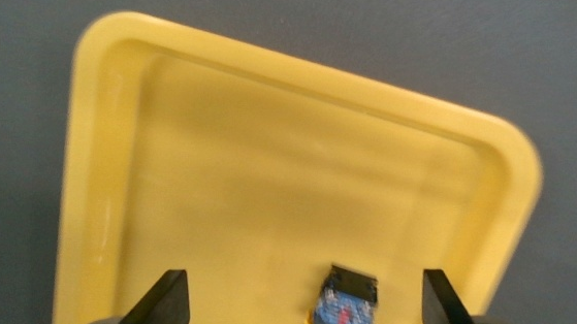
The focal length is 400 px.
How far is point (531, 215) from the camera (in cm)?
24.7
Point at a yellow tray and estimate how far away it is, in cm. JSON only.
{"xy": [234, 162], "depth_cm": 26.2}
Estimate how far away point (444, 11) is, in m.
0.225
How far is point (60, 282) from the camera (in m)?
0.270
